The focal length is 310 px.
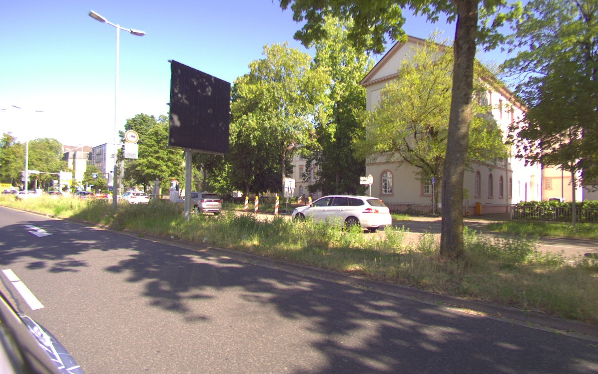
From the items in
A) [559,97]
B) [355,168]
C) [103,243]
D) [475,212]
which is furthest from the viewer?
[355,168]

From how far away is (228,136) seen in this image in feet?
39.2

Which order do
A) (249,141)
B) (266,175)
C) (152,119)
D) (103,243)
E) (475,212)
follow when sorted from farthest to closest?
(152,119), (266,175), (249,141), (475,212), (103,243)

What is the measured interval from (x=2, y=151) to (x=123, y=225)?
155 feet

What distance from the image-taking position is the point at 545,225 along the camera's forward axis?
48.4 ft

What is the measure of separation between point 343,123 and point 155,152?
31.9 m

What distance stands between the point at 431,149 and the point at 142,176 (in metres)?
50.9

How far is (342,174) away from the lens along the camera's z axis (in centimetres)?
3430

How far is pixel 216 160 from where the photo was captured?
38.9 m

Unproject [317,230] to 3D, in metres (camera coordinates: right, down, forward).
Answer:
(0.61, 1.14, 8.18)

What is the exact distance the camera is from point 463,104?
490 cm

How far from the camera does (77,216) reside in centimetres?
1539

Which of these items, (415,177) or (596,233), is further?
(415,177)

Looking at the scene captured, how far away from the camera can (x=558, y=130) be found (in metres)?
12.4

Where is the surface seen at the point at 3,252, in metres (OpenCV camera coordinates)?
(-7.07, 1.56, 7.55)

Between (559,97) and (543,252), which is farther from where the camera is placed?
(559,97)

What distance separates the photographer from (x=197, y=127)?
35.1 ft

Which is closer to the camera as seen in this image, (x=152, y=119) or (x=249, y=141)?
(x=249, y=141)

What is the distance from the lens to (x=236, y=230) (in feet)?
28.3

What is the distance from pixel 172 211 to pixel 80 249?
197 inches

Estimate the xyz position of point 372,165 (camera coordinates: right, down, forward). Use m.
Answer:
(7.64, -1.90, 30.43)

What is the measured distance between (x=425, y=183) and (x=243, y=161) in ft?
58.4

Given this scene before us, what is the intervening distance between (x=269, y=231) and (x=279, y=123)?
1802 cm
